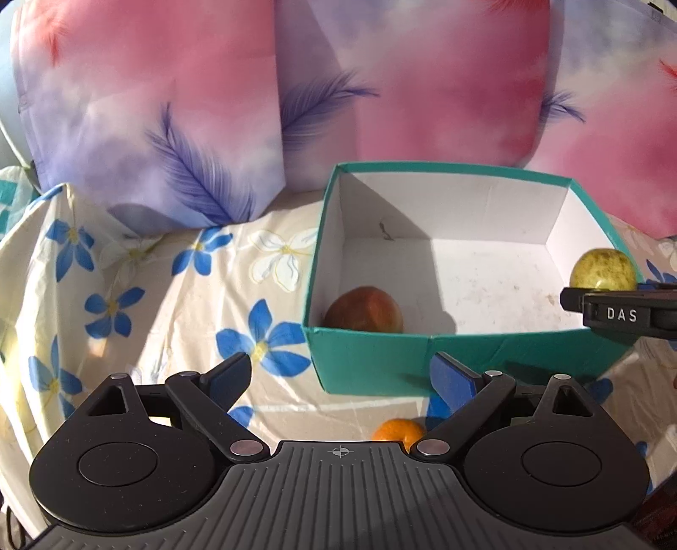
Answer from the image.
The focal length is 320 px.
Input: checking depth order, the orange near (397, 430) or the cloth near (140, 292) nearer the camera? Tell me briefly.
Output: That's the orange.
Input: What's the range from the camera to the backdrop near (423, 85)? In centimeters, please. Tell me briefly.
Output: Approximately 36.2 centimeters.
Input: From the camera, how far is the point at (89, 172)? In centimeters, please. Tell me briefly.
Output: I'd estimate 32.9 centimeters.
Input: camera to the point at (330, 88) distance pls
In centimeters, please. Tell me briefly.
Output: 36.3 centimeters or so.
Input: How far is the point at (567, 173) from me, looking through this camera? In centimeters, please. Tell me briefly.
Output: The depth is 42.1 centimeters.
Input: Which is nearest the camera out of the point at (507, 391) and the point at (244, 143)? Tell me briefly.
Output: The point at (507, 391), by the look of it.
